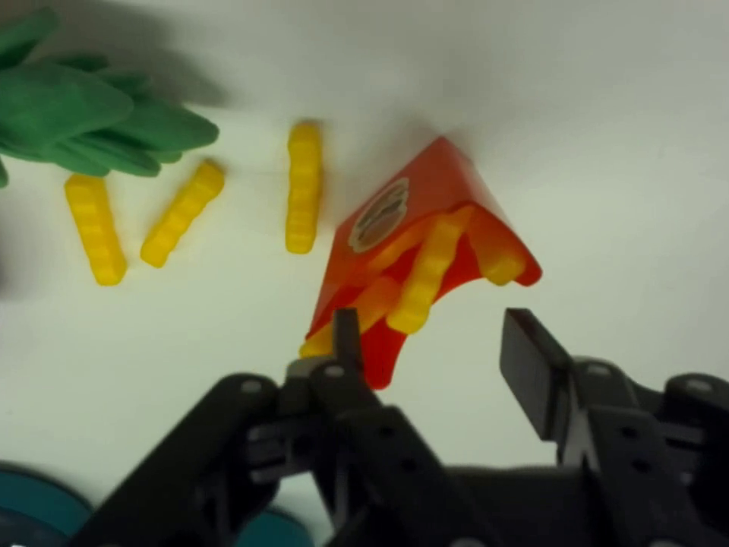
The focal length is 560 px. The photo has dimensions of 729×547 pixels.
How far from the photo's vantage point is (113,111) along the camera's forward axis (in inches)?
6.45

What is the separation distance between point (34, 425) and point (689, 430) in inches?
13.38

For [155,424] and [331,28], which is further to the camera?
[155,424]

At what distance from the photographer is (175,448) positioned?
0.097 metres

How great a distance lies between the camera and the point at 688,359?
0.983 feet

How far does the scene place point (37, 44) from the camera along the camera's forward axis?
0.186 meters

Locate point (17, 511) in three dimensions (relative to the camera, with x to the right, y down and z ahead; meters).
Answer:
(-0.217, 0.149, 0.331)

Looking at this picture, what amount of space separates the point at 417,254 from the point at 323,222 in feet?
0.191

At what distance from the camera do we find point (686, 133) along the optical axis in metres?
0.220

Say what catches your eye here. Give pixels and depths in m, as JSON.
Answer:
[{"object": "red pack", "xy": [442, 178], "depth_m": 0.188}]

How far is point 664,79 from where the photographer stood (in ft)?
0.676

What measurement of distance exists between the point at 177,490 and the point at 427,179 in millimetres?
138

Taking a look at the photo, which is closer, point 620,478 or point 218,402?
point 620,478

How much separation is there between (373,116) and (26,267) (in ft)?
0.572

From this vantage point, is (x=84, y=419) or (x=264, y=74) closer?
(x=264, y=74)

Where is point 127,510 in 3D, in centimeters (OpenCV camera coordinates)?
(-3.6, 3.6, 8.3)

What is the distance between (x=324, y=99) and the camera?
0.672ft

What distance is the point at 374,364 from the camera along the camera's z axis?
0.200 metres
